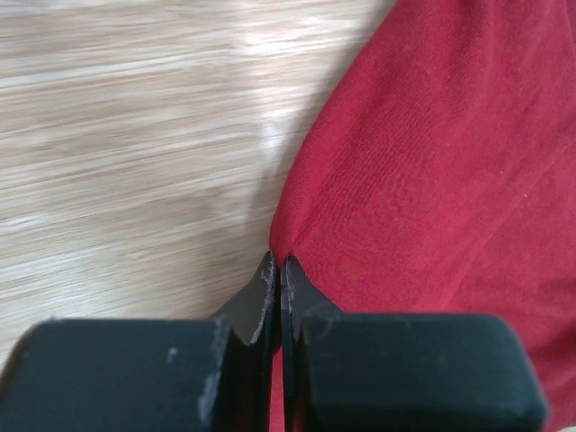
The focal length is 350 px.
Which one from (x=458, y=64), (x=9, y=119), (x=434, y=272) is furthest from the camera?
(x=434, y=272)

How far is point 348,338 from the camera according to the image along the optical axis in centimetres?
3.3

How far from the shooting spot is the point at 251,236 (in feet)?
0.48

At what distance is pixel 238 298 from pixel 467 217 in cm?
13.2

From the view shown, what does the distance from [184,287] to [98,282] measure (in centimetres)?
3.2

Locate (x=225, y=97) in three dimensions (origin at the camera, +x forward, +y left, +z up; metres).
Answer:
(0.133, 0.024, 0.046)

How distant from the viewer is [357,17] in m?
0.14

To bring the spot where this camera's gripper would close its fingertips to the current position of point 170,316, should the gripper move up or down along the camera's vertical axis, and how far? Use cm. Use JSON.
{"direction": "down", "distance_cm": 2.3}

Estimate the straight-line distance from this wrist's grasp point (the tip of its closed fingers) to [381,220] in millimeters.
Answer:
48

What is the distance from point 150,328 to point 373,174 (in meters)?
0.13

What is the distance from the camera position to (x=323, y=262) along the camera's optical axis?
0.15 metres

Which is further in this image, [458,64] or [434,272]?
[434,272]

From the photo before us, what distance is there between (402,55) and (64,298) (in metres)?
0.16

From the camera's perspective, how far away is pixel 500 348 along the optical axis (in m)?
0.03

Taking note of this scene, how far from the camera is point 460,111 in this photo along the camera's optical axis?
0.15 meters

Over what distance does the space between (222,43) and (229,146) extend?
37 millimetres

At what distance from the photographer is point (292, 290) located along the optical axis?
0.10 m

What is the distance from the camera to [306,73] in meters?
0.14

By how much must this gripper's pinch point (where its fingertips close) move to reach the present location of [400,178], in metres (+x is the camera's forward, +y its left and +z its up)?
(0.004, -0.052, 0.035)

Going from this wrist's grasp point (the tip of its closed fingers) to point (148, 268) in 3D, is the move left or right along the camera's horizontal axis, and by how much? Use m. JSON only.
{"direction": "left", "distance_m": 0.052}

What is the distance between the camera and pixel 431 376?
1.20 inches

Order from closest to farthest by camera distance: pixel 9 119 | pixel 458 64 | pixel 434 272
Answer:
pixel 9 119 → pixel 458 64 → pixel 434 272

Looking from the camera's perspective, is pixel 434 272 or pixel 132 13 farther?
pixel 434 272

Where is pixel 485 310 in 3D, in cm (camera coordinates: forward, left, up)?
(19.4, -10.9, -5.1)

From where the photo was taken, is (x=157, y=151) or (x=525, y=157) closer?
(x=157, y=151)

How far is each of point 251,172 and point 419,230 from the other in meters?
0.08

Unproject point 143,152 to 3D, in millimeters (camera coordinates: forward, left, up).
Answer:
(130, 53, 24)
